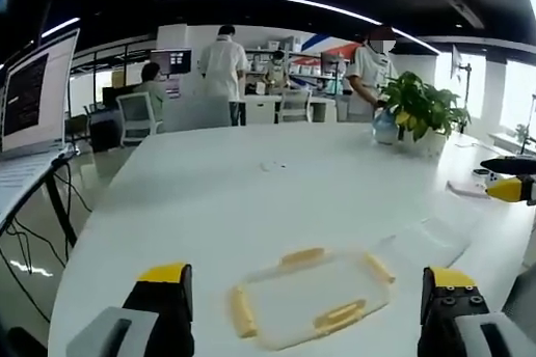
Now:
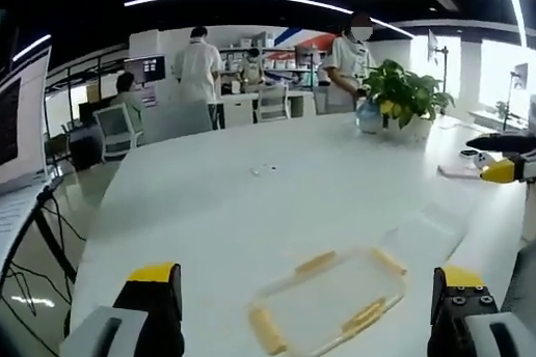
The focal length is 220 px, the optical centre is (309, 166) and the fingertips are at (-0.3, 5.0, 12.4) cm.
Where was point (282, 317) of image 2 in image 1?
[259, 303]
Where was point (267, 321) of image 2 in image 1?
[243, 304]
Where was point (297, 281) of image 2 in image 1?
[282, 273]
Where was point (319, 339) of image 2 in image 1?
[292, 331]
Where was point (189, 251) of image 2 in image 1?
[187, 233]
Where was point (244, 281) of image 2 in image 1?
[232, 265]
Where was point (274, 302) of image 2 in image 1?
[255, 288]
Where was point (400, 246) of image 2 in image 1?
[394, 254]
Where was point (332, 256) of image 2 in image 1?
[321, 253]
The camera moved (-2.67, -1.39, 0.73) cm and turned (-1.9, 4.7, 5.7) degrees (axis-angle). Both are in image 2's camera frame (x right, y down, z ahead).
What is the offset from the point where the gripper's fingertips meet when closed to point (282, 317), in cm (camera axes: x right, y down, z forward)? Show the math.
In image 1: (259, 303)
Lens distortion: large, but it mostly cancels out here
With the camera's turn undone = (259, 303) rotated by (1.9, -4.7, -5.7) degrees = (255, 301)
Parallax in x = 255 - 282 = -27 px
Pixels from centre = 255 - 309 = -54 px
Depth = (focal length * move right - pixels from centre * move ahead) / parallax = (220 * (-2.67) - (-54) * 0.73) / (-27) = (-587.4 - (-39.42)) / (-27) = -547.98 / (-27) = 20.3 cm
Right of the camera ~ -3.1 cm
Down from the camera ~ 16.9 cm
Offset = (right, down, depth) - fingertips = (-3.1, 16.9, 20.3) - (-0.3, 5.0, 12.4) = (-2.8, 11.9, 7.9) cm
Between the fingers? no
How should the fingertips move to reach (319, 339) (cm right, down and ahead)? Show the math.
In image 1: (292, 331)
Lens distortion: too large to triangulate
Depth by eye ~ 17.7 cm
Right of the camera ~ 1.0 cm
Down from the camera ~ 18.2 cm
Offset = (right, down, depth) - fingertips = (1.0, 18.2, 17.7) - (-0.3, 5.0, 12.4) = (1.3, 13.2, 5.3) cm
Between the fingers? no
